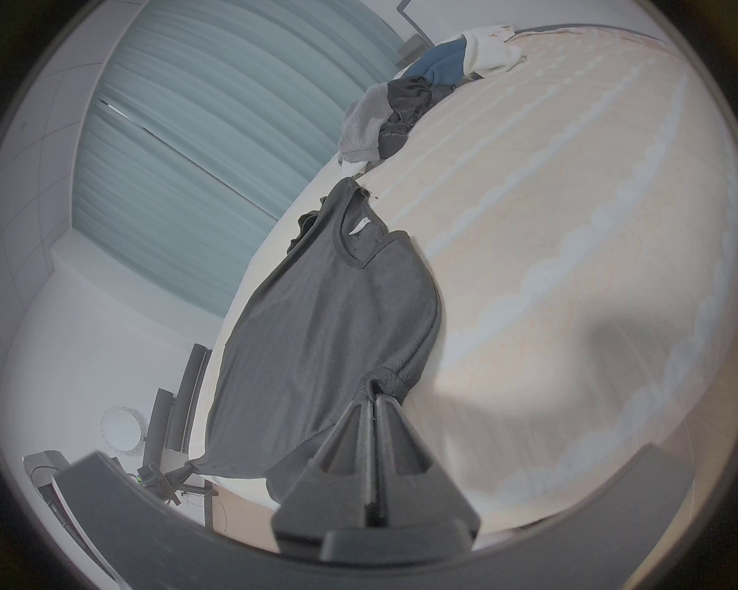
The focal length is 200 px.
Seen from the camera, of the surface at (194, 199) and the surface at (494, 155) the further one is the surface at (194, 199).
Seen from the camera, of the surface at (494, 154) and the surface at (286, 289) the further one is the surface at (286, 289).
Seen from the camera, of the surface at (388, 262) and the surface at (519, 436) the further one is the surface at (388, 262).
From the viewpoint of this photo, the surface at (437, 202) is 6.7 inches away.
Going straight from the surface at (494, 154) to the surface at (286, 289) covers 13.6 inches.
